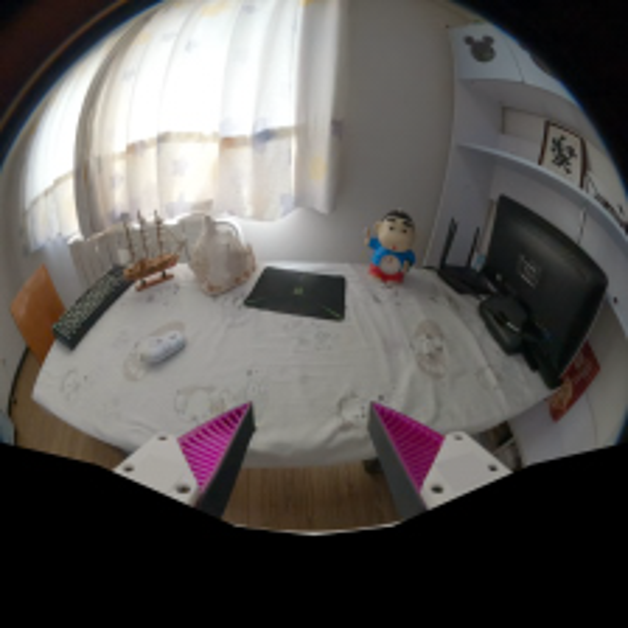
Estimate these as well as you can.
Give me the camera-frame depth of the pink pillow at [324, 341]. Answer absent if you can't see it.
absent
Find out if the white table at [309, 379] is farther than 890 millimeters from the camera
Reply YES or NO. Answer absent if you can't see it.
NO
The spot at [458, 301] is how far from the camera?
717 millimeters
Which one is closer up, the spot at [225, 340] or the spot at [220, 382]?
the spot at [220, 382]
